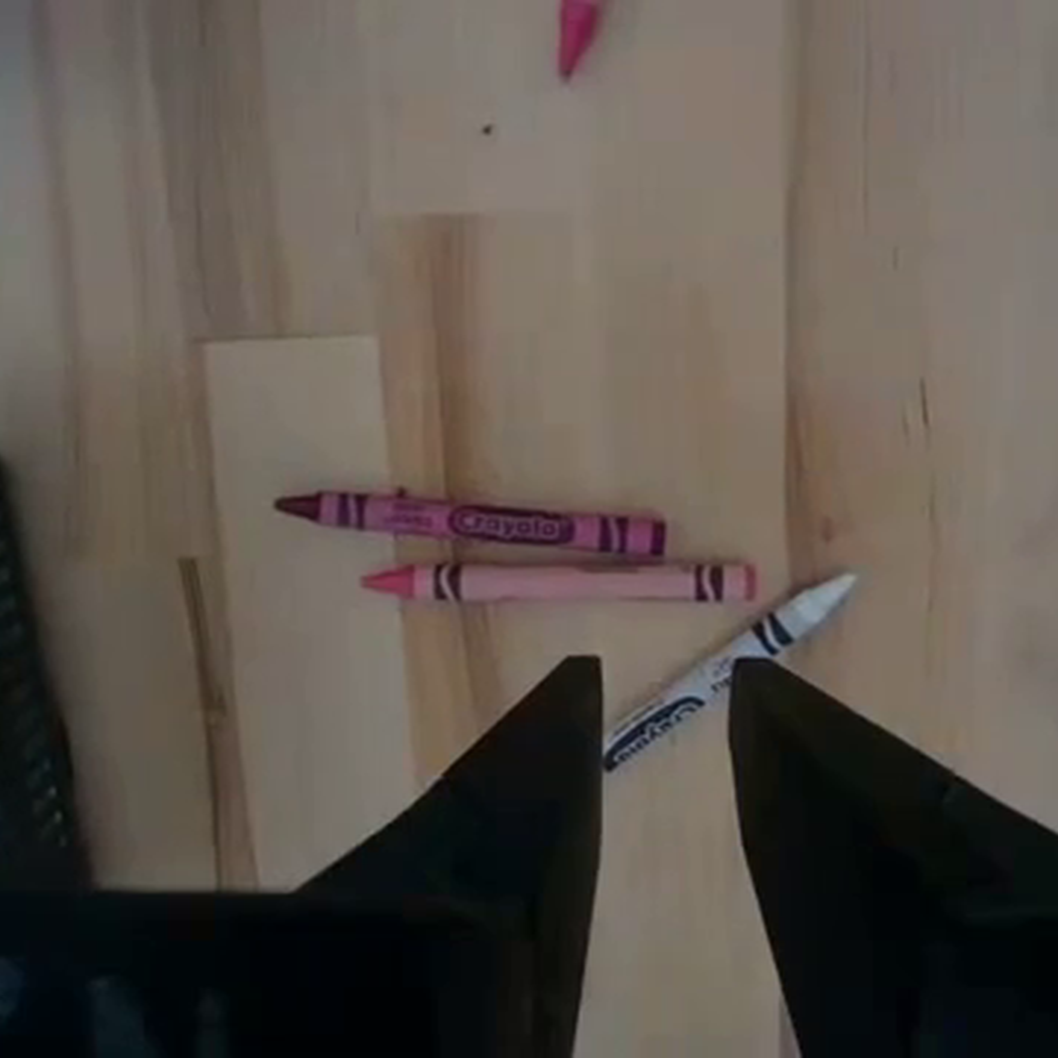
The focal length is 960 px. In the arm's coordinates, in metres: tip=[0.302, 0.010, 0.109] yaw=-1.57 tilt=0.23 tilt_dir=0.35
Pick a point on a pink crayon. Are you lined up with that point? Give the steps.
Pink crayon: pixel (451, 583)
Where the gripper would land: (681, 552)
Error right in the image ≈ -0.054 m
Error up in the image ≈ -0.006 m
Image right, in the arm's axes = (cos(yaw), sin(yaw)) = (cos(-1.57), sin(-1.57)) = (0.001, -1.000)
Image up, in the arm's axes = (-sin(yaw), cos(yaw)) = (1.000, 0.001)
Move = error right · image right + error up · image up = -0.054 · (0.001, -1.000) + (-0.006) · (1.000, 0.001) = (-0.006, 0.054) m
New position = tip + move = (0.302, 0.010) + (-0.006, 0.054) = (0.296, 0.064) m
Distance to move = √((-0.006)² + 0.054²) = 0.054 m
Lined up (within 0.02 m)? 0.054 ≥ 0.02, so no
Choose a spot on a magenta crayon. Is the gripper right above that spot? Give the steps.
Magenta crayon: pixel (621, 533)
Where the gripper would land: (681, 552)
Error right in the image ≈ -0.014 m
Error up in the image ≈ 0.006 m
Image right, in the arm's axes = (cos(yaw), sin(yaw)) = (cos(-1.57), sin(-1.57)) = (0.001, -1.000)
Image up, in the arm's axes = (-sin(yaw), cos(yaw)) = (1.000, 0.001)
Move = error right · image right + error up · image up = -0.014 · (0.001, -1.000) + 0.006 · (1.000, 0.001) = (0.006, 0.014) m
New position = tip + move = (0.302, 0.010) + (0.006, 0.014) = (0.308, 0.024) m
Distance to move = √(0.006² + 0.014²) = 0.015 m
Lined up (within 0.02 m)? 0.015 < 0.02, so yes
